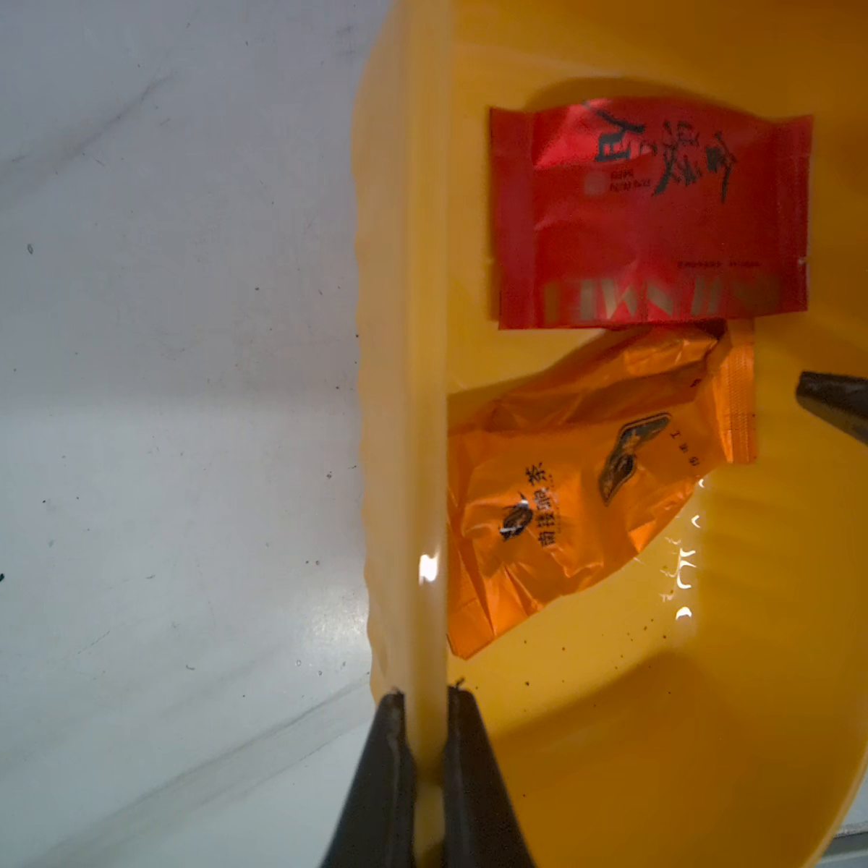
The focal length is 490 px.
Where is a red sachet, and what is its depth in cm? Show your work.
Pixel: (651, 197)
Edges: (494, 216), (807, 206)
Size in pixels = sqrt((807 - 494)**2 + (216 - 206)**2) = 313 px
Actual size ~ 11.4 cm
Depth = focal length * actual size / size in pixels = 490 * 11.4 / 313 = 17.8 cm
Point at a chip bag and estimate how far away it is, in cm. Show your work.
Pixel: (584, 456)
Edges: (538, 377), (639, 551)
Size in pixels = sqrt((639 - 538)**2 + (551 - 377)**2) = 201 px
Actual size ~ 7.4 cm
Depth = focal length * actual size / size in pixels = 490 * 7.4 / 201 = 18.0 cm
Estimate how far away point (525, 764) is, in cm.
20.8
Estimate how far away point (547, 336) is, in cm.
18.4
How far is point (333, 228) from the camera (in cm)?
19.3
